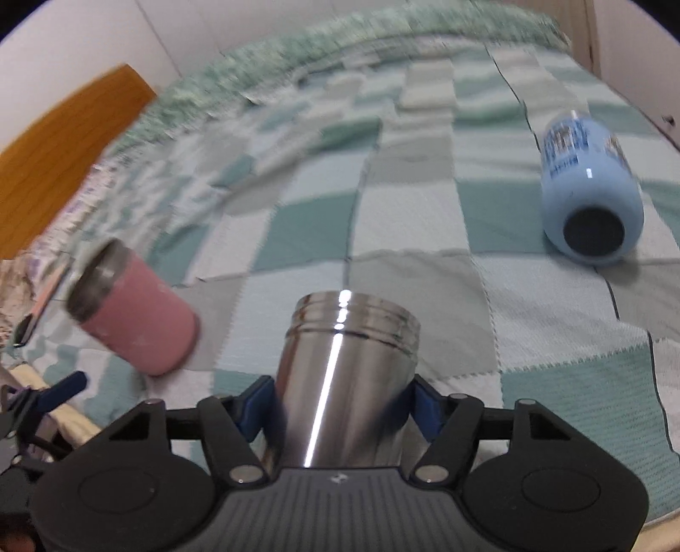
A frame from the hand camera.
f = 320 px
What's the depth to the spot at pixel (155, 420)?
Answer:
7.3 centimetres.
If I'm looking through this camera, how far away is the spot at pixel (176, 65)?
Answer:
166.0 centimetres.
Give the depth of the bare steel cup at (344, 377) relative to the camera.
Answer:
10.8 centimetres.
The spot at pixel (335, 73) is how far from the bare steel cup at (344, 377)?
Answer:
83.9 centimetres.
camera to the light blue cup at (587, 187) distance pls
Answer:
13.7 centimetres.
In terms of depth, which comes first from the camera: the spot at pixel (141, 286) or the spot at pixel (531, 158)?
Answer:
The spot at pixel (141, 286).
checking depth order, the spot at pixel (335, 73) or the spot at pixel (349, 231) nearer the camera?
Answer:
The spot at pixel (349, 231).
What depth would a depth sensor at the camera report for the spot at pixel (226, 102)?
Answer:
81.7 centimetres.
